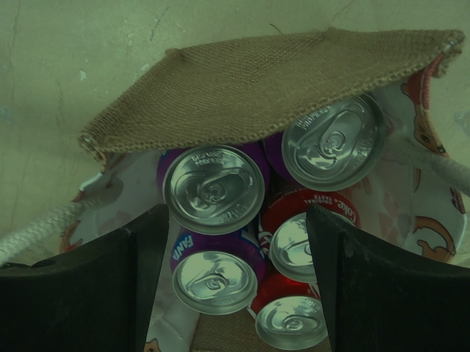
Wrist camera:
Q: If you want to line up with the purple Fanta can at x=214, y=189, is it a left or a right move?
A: In this image, the purple Fanta can at x=214, y=189 sits on the gripper's left.
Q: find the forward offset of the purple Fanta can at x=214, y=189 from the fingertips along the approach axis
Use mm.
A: The remaining forward travel before the fingers are even with the purple Fanta can at x=214, y=189 is 11 millimetres.
